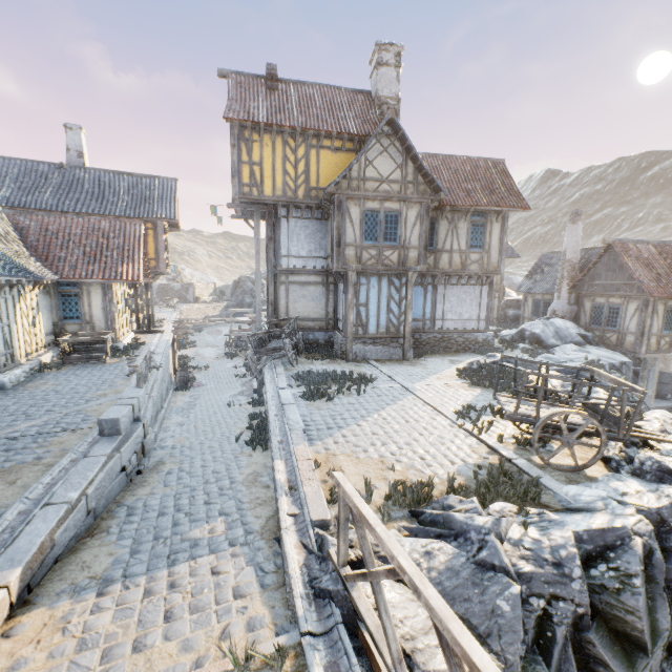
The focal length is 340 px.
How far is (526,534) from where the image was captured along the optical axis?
4398 mm

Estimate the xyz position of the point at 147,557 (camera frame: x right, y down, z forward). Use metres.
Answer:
(-2.55, 2.99, 4.55)

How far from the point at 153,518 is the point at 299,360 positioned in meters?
9.53

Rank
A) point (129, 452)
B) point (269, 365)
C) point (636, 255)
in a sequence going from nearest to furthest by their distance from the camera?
point (129, 452) < point (269, 365) < point (636, 255)

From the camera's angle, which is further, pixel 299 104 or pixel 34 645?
pixel 299 104

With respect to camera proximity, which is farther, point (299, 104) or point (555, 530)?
point (299, 104)

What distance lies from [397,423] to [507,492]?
3149 millimetres

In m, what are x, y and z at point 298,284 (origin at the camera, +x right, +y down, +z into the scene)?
(-1.81, -2.52, 16.30)

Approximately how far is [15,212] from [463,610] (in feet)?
70.2

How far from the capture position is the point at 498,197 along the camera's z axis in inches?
632

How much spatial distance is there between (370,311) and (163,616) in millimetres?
12587

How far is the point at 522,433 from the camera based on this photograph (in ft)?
25.7

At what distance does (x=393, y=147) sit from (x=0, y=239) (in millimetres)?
15487

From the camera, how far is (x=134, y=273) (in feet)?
50.9

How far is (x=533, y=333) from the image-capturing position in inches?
725

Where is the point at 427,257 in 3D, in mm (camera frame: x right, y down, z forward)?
(4364, -3716, 15961)

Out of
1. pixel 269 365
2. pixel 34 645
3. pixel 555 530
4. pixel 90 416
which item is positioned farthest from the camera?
pixel 269 365

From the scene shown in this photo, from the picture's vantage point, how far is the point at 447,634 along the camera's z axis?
6.60 feet

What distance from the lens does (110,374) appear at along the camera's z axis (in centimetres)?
1212

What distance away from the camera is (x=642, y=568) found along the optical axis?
4.27 metres

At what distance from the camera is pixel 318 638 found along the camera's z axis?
310 centimetres

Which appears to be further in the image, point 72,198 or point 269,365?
point 72,198

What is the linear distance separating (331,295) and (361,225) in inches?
156
